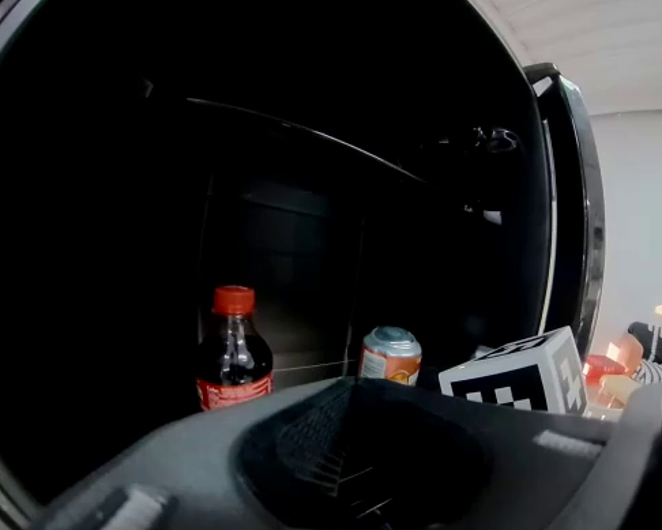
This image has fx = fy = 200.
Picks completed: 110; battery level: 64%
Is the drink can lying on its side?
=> No, it's upright.
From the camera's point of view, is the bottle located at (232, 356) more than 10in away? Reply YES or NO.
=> NO
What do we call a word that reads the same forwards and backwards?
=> A word that reads the same both ways is called a palindrome.
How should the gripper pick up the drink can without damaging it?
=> Grip its sides gently, without squeezing hard.
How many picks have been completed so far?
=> 110 picks have been completed so far.
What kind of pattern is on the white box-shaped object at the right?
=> It has a blocky black-and-white marker pattern on its faces.
